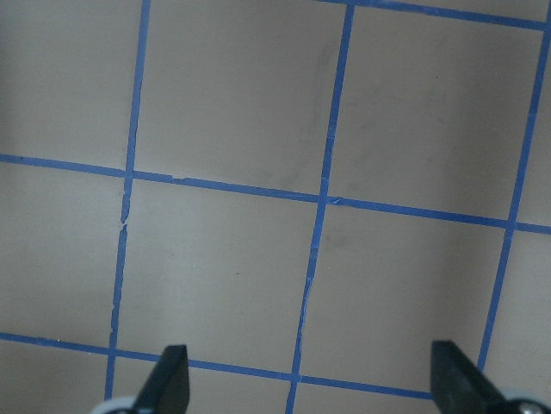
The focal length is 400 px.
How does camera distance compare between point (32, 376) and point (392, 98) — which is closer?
point (392, 98)

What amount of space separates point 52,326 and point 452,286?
52.3 cm

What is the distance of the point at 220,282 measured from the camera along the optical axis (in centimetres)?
51.4

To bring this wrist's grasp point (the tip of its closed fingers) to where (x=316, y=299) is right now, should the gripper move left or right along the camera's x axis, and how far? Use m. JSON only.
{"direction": "right", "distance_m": 0.039}

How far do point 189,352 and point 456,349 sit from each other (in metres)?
0.450

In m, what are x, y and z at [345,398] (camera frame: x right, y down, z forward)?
(0.092, 0.251, 0.530)

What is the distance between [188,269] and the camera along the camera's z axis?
0.513m

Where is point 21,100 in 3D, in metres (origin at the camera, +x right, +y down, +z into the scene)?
(-0.315, -0.133, 0.492)

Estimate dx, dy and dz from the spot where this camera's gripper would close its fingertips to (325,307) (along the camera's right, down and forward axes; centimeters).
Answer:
(5.0, 7.0, 35.5)

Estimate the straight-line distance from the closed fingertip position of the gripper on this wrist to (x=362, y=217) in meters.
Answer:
0.356

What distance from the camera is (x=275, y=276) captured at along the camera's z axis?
51.2 centimetres

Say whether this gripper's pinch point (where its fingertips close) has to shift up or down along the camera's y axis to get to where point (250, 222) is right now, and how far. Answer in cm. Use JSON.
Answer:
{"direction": "up", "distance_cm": 4.1}

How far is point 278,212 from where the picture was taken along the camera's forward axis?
1.648 feet

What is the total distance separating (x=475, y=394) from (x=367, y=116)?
412 mm

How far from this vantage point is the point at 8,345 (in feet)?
1.736

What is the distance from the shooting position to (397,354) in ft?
1.710

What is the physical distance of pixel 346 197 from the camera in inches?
19.62

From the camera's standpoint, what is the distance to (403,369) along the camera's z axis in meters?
0.523

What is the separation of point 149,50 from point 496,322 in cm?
55.2

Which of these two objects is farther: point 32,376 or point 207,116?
point 32,376

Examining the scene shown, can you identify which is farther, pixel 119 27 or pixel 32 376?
pixel 32 376

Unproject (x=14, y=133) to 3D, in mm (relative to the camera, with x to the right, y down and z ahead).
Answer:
(-327, -94, 497)

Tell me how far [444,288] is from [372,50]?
30.9 centimetres

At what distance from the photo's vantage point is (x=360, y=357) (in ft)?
1.715

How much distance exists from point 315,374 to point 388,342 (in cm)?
10.5
